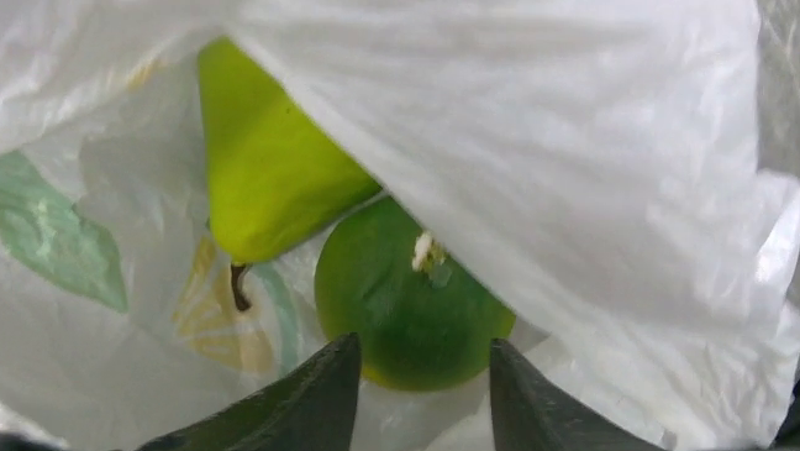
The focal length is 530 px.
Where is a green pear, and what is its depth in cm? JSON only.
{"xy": [269, 158], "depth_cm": 18.0}
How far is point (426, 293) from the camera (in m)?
0.176
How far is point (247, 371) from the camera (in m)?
0.201
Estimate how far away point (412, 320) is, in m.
0.176
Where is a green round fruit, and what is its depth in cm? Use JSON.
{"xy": [411, 295], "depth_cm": 17.5}
